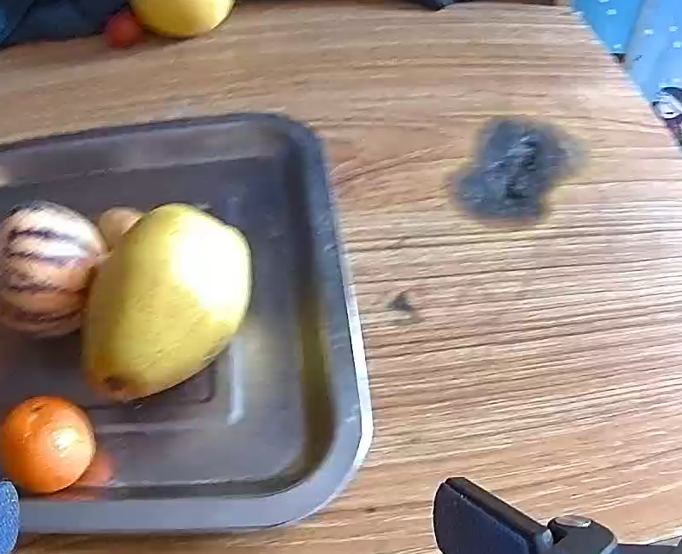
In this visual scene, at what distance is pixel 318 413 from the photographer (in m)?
0.221

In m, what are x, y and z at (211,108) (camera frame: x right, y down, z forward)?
(-0.068, -0.092, 0.338)

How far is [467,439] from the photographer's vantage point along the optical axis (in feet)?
0.725

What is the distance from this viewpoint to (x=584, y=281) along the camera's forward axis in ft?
0.872

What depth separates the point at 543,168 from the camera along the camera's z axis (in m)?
0.310

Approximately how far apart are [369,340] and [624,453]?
0.108m

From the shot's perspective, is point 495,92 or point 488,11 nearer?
point 495,92

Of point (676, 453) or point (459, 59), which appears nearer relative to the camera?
point (676, 453)

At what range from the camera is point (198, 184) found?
11.74 inches

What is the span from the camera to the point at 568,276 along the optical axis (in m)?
0.267

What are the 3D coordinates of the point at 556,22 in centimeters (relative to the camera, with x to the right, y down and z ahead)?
(15.5, -17.7, 40.9)

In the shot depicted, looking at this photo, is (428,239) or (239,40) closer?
(428,239)

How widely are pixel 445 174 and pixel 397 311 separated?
8.5 centimetres

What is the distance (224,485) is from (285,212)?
128 millimetres

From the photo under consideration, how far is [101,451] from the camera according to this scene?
0.697ft

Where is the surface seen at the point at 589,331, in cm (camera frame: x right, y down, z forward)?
(10.2, 2.0, 25.0)

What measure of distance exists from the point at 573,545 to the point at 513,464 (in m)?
0.136

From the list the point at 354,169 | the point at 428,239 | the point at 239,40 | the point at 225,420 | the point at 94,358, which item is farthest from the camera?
the point at 239,40

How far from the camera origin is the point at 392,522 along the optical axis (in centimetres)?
20.2

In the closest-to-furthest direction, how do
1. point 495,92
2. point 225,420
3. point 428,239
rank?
point 225,420 → point 428,239 → point 495,92

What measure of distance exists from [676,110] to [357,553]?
0.547 metres

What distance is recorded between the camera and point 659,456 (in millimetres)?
216

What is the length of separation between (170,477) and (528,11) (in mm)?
382
